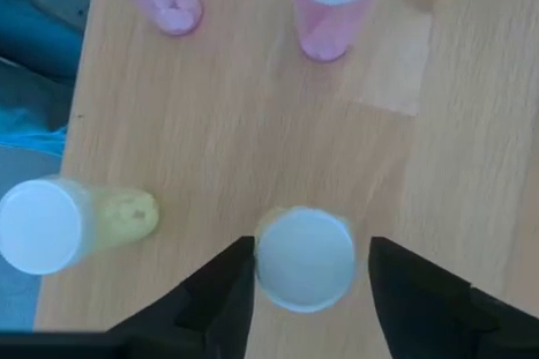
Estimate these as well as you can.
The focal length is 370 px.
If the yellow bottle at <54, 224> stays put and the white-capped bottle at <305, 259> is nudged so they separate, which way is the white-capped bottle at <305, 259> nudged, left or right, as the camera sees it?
Right.
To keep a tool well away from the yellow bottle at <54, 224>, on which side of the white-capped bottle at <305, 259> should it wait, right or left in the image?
Right.
